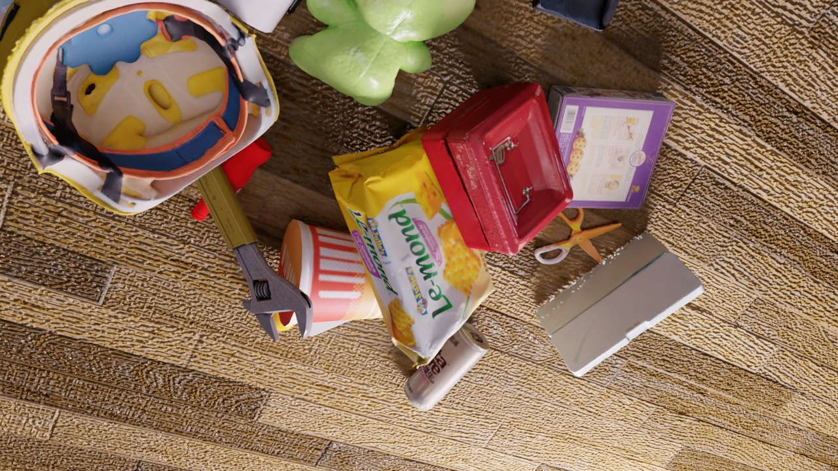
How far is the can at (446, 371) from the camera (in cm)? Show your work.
Edge pixels: (411, 402), (481, 332)
Physical size: about 14.2 cm
Size in the image = sqrt((481 - 411)^2 + (402 - 332)^2) = 99 px
Focal length: about 600 px
Distance from the camera = focal length * physical size / size in the image = 600 * 14.2 / 99 = 86.1 cm
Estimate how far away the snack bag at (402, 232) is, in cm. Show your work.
Edge pixels: (351, 153), (431, 360)
Physical size: about 25.0 cm
Size in the image = sqrt((431 - 351)^2 + (360 - 153)^2) = 222 px
Distance from the camera = focal length * physical size / size in the image = 600 * 25.0 / 222 = 67.6 cm
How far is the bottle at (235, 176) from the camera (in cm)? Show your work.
Edge pixels: (191, 216), (266, 142)
Physical size: about 11.8 cm
Size in the image = sqrt((266 - 191)^2 + (216 - 142)^2) = 105 px
Distance from the camera = focal length * physical size / size in the image = 600 * 11.8 / 105 = 67.4 cm
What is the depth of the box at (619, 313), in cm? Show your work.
Edge pixels: (552, 344), (678, 257)
Physical size: about 20.4 cm
Size in the image = sqrt((678 - 552)^2 + (344 - 257)^2) = 153 px
Distance from the camera = focal length * physical size / size in the image = 600 * 20.4 / 153 = 80.0 cm
